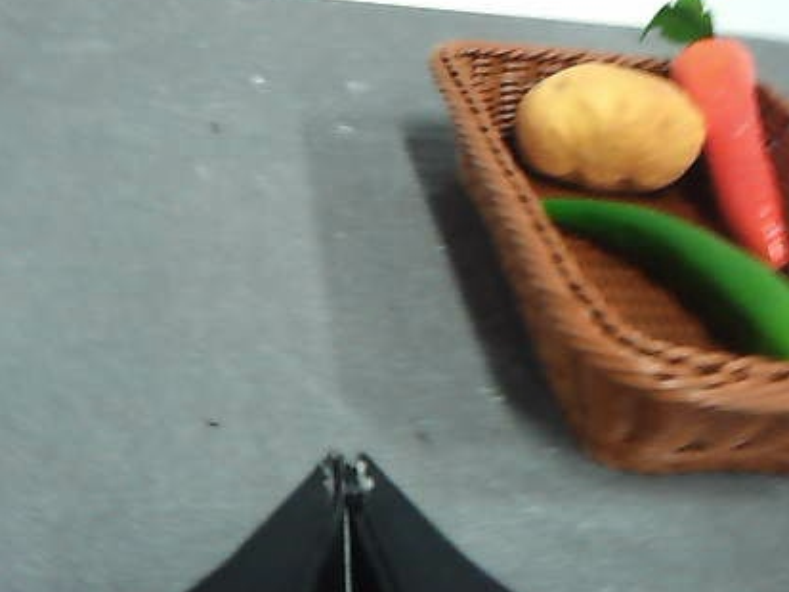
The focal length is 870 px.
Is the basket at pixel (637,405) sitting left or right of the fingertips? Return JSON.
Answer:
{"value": "right"}
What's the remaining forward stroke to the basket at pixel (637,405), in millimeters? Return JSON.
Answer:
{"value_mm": 124}
